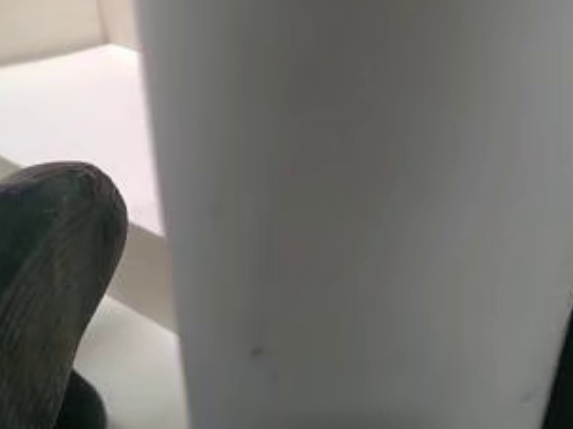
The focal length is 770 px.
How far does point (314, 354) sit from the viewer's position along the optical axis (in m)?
0.063

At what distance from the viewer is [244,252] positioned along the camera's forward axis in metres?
0.060

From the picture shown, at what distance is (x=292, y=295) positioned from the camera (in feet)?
0.198

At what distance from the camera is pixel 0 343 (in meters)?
0.065

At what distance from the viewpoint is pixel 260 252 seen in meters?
0.059

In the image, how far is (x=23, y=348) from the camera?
67mm

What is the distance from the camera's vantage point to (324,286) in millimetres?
59

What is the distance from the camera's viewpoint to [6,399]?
65 mm

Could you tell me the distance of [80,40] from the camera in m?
0.337
